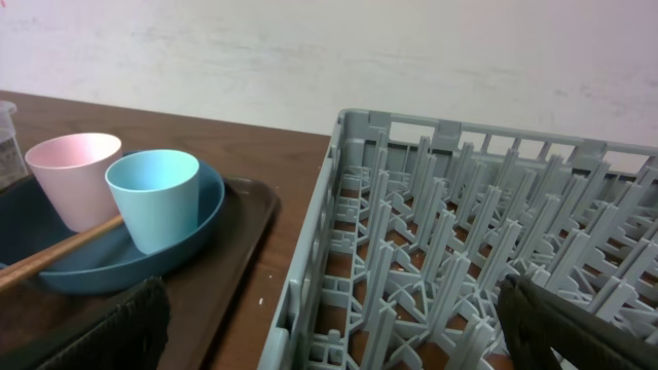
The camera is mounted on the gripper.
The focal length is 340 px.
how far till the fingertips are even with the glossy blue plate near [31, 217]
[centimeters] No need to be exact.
21 cm.

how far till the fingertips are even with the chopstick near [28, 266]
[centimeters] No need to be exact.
11 cm.

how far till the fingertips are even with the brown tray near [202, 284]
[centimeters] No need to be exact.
16 cm.

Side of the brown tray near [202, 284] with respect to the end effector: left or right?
Left.

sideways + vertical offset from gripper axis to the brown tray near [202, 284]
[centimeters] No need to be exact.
Left by 11 cm, down by 14 cm.

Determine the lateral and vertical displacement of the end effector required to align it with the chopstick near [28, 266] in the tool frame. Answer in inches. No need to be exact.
Left by 8 in, down by 3 in.

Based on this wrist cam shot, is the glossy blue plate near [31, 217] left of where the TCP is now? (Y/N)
Y.

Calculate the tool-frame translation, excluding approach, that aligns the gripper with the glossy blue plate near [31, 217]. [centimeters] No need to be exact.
Left by 29 cm, down by 9 cm.

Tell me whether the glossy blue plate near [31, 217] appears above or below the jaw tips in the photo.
Above.

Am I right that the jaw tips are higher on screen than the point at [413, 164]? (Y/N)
N.

